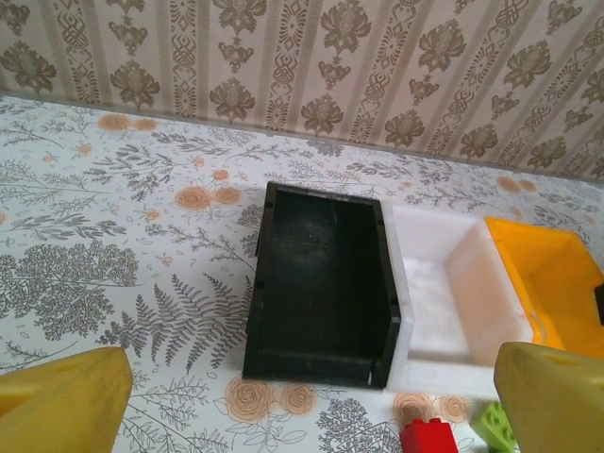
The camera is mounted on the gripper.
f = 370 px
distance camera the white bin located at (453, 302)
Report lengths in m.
0.416
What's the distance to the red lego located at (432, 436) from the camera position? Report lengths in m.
0.289
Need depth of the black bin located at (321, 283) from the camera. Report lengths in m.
0.390
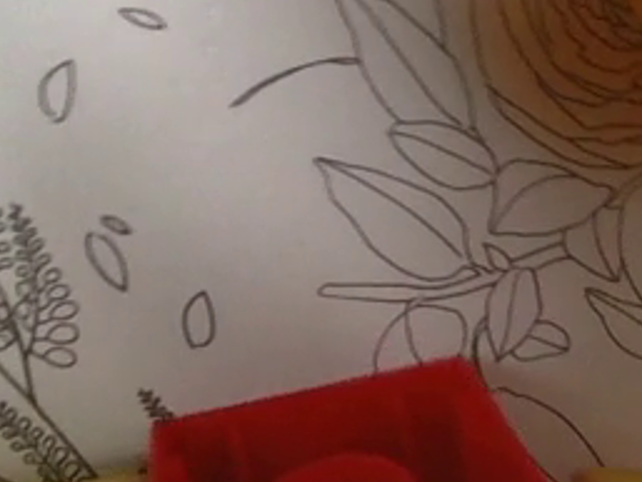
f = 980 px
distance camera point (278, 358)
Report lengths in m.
0.095
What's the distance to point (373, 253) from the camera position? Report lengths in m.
0.093
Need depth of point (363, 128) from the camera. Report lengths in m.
0.090
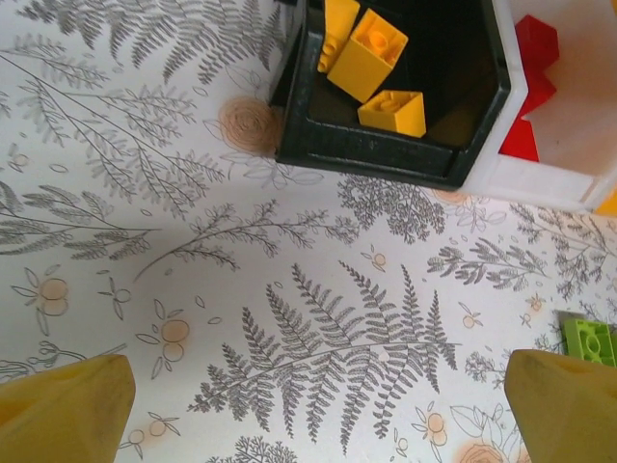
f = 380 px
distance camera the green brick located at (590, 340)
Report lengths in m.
0.266
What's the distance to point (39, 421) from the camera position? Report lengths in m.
0.064
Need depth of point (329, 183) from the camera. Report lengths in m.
0.240
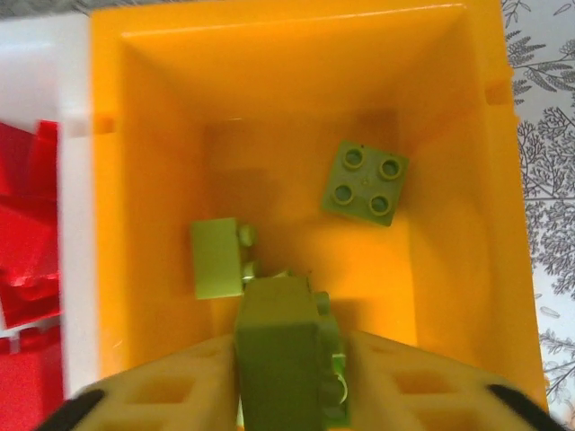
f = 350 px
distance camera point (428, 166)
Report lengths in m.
0.136
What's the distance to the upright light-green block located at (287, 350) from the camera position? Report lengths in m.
0.077
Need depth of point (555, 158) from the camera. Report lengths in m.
0.169
